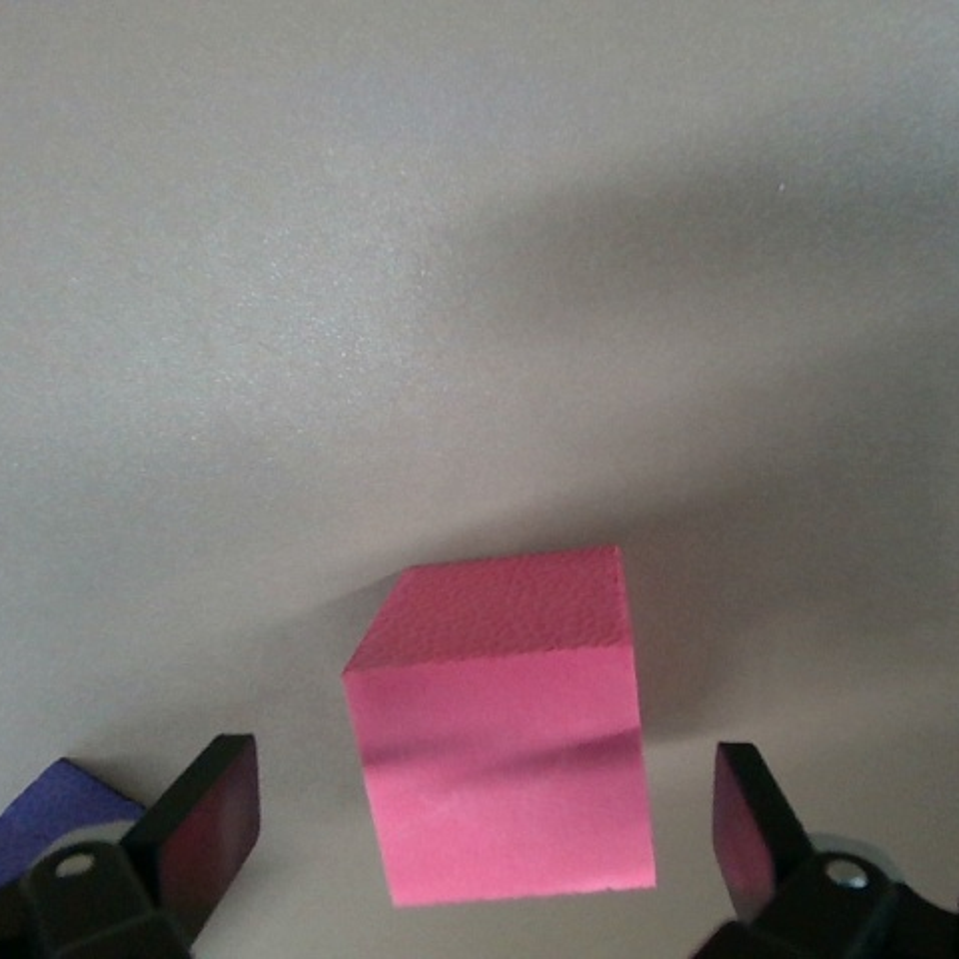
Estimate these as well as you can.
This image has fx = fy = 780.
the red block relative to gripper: Right by 0.3 cm, up by 0.8 cm, back by 0.3 cm
